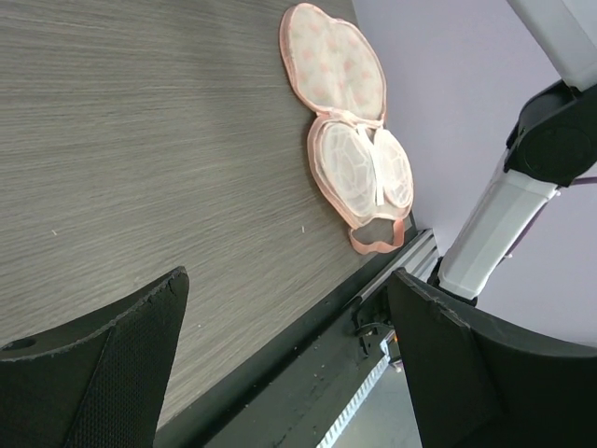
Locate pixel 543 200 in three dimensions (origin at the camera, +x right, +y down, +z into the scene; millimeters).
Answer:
(251, -27, 373)

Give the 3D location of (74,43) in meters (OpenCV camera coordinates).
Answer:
(-0.180, -0.146, 0.289)

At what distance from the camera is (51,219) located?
25.8 centimetres

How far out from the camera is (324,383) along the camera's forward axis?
1.504 ft

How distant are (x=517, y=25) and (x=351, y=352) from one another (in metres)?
0.635

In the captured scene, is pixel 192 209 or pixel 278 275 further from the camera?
pixel 278 275

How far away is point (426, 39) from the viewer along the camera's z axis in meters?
0.734

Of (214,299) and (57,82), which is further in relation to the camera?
(214,299)

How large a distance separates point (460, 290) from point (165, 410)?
387mm

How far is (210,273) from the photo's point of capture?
0.356 meters

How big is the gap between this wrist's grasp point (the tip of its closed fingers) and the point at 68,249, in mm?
200

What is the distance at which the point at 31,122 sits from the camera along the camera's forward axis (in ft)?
0.843

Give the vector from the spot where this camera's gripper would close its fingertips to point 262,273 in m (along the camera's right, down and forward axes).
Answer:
(-0.038, 0.034, 0.261)

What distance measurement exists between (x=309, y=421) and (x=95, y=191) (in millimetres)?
339

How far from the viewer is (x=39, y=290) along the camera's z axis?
0.806ft

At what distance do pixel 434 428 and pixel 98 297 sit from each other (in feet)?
0.844

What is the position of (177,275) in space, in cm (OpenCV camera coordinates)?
(-4.4, 1.8, 13.2)

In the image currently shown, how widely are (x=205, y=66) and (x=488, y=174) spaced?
60.8cm

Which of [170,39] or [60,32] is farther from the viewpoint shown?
[170,39]

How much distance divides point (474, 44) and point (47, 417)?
0.826 metres

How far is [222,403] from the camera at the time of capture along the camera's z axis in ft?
1.149

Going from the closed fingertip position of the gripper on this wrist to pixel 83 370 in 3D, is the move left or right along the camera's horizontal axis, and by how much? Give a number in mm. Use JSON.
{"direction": "left", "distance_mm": 39}

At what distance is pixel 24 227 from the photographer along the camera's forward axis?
24.5 cm

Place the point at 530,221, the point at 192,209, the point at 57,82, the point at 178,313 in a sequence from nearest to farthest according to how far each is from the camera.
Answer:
the point at 178,313
the point at 57,82
the point at 192,209
the point at 530,221

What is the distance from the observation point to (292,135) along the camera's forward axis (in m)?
0.493

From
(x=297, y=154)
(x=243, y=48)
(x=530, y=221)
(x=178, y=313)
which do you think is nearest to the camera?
(x=178, y=313)

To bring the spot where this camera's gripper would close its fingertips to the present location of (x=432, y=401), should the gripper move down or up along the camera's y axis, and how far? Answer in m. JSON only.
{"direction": "down", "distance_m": 0.030}
